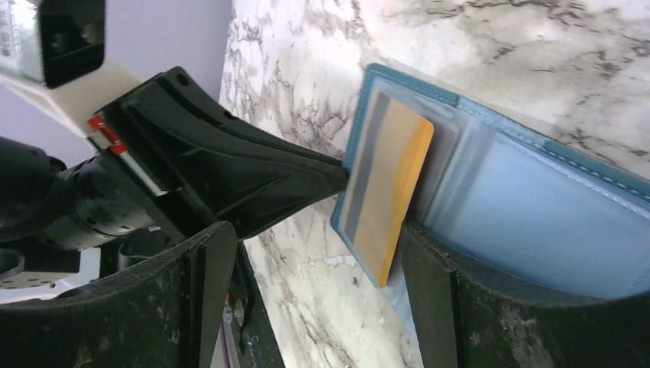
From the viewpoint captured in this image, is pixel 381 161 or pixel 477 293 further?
pixel 381 161

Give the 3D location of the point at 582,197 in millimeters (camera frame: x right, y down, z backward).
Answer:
(73, 3, -93)

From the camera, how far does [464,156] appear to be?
0.416 feet

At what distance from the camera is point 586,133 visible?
0.096m

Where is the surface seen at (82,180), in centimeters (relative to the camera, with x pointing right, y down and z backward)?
(-14.8, -0.3, -19.9)

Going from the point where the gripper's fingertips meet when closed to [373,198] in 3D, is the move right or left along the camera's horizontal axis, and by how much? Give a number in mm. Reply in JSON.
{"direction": "right", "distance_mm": 29}

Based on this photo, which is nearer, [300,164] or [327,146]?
[300,164]

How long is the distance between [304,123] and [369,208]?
11.8 centimetres

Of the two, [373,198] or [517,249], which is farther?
[373,198]

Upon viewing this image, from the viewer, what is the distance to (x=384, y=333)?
0.579 ft

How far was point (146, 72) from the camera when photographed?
0.546 metres

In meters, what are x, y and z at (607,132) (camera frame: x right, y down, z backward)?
(0.079, -0.015, -0.092)

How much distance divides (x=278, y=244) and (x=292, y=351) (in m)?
0.092

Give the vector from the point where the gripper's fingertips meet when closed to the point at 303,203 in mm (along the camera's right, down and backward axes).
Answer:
(-9, -8, -52)

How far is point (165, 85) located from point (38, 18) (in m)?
0.057

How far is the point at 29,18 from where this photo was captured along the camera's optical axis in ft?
0.436

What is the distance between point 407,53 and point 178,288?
0.143m

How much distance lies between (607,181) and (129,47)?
2.022ft

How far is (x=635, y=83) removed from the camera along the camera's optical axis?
0.087m

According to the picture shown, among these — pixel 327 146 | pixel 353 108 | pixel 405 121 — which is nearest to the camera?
pixel 405 121

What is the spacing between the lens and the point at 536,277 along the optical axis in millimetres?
103

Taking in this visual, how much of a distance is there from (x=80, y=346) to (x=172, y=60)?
23.13 inches

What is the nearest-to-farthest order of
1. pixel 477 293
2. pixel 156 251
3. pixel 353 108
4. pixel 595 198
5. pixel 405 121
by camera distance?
pixel 477 293 → pixel 595 198 → pixel 405 121 → pixel 353 108 → pixel 156 251

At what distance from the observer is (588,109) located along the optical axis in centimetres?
9.6

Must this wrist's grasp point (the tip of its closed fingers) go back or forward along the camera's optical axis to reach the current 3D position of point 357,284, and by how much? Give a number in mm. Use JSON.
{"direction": "forward", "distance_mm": 49}

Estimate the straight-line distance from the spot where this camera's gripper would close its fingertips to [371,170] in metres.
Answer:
0.044

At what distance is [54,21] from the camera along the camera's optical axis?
14.0 cm
